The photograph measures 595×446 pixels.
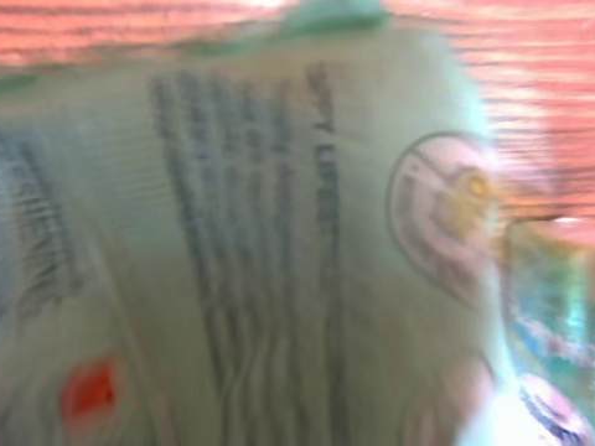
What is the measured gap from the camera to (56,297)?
0.436ft

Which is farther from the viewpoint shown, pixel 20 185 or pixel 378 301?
pixel 378 301

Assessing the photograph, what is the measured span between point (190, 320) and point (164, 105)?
74 millimetres

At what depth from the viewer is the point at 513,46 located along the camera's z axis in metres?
0.144

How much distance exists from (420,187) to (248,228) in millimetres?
62

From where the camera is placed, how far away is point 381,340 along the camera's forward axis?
154 mm

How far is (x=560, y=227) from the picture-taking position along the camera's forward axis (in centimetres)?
15.0

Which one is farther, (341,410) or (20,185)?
(341,410)

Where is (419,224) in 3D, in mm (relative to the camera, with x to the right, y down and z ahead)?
(43, 1, 148)

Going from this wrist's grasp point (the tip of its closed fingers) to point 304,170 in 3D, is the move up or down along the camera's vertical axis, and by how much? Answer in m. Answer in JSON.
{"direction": "up", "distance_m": 0.052}

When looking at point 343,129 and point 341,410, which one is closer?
point 343,129

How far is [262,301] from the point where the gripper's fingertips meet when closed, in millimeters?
50

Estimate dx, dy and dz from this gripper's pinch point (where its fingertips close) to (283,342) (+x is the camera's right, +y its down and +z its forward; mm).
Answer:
(4, 10, 53)

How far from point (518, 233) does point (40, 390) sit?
0.602 feet

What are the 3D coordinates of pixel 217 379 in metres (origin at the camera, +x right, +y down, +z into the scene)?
(-0.030, 0.058, 0.146)

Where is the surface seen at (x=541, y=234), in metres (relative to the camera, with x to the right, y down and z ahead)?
(0.083, 0.004, 0.145)

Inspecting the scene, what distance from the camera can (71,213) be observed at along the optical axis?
0.420ft

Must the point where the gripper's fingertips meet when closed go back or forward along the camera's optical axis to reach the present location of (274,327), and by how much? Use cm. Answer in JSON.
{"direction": "forward", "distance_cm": 5.2}

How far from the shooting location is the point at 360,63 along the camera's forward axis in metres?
0.134

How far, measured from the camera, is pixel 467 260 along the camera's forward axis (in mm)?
155

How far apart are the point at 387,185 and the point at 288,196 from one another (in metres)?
0.035

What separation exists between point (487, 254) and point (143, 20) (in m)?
0.145

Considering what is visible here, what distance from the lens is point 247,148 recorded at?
0.133 m

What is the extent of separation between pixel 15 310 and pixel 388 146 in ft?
0.465

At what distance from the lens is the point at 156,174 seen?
13.0cm
